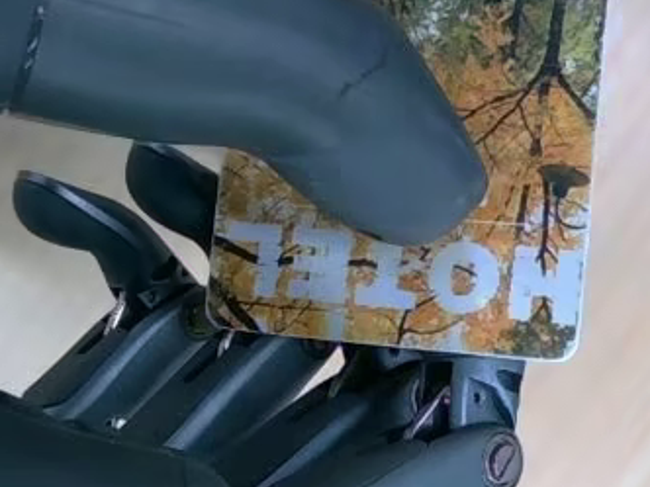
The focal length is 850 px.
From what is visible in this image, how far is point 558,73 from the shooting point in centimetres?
12.4

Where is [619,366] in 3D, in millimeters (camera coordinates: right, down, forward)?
(92, 38, 252)

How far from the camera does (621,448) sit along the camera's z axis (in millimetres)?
260

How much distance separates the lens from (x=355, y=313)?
0.130 metres

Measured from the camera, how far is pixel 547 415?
0.250m

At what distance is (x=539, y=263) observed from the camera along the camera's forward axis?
12.4 centimetres

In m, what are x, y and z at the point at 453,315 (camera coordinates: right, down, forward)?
(0.020, 0.011, 0.126)

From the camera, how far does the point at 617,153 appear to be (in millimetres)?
233

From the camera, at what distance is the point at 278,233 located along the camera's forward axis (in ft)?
0.436

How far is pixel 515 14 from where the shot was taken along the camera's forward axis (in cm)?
12.5

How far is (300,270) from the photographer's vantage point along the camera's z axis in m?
0.132

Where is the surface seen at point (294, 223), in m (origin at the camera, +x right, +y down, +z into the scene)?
(-0.004, -0.003, 0.132)
